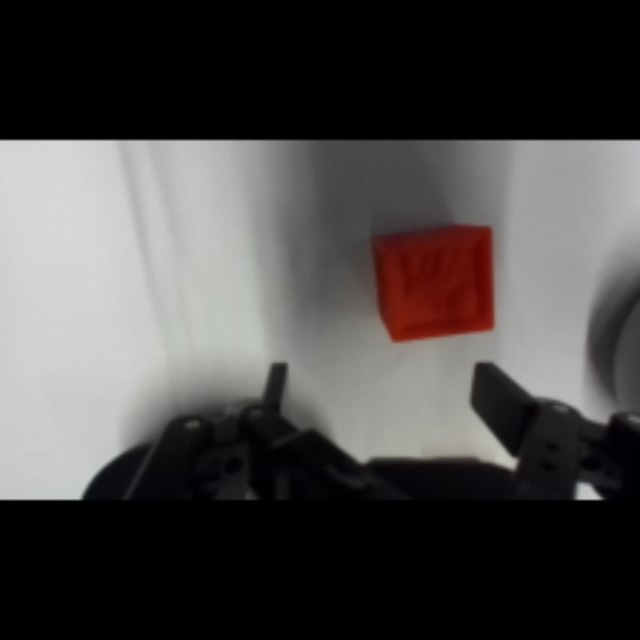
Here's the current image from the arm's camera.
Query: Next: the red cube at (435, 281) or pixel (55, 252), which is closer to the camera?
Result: the red cube at (435, 281)
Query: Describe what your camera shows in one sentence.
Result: A red cube with a raised design on its face sits on a white surface, just beyond the open black fingers of the gripper.
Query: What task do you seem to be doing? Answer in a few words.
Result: Picking up a red cube
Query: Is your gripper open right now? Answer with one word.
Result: Yes
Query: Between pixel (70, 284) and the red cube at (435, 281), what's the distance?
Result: 24.6 cm
